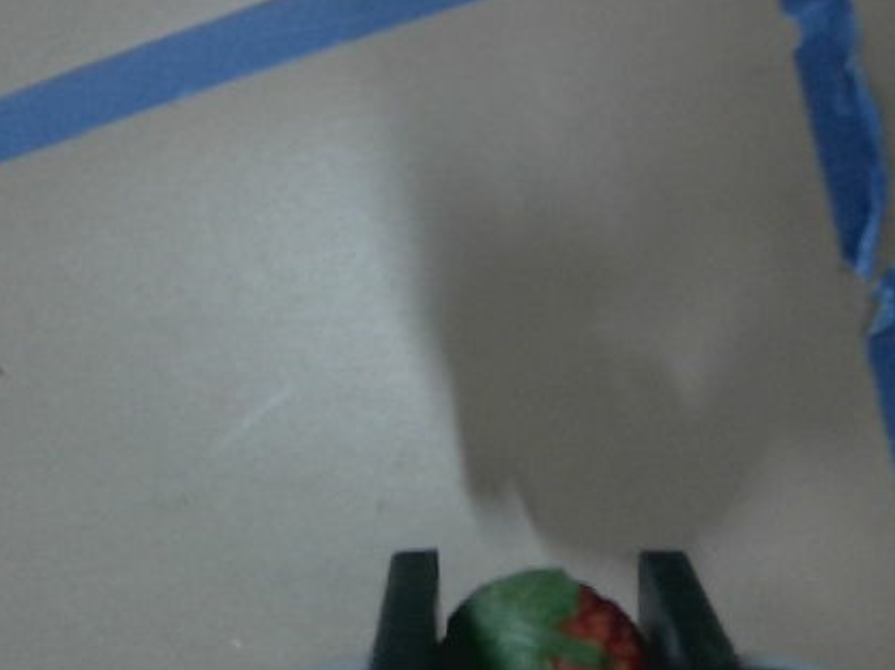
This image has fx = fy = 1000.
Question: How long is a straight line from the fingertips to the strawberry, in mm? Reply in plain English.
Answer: My estimate: 37 millimeters.

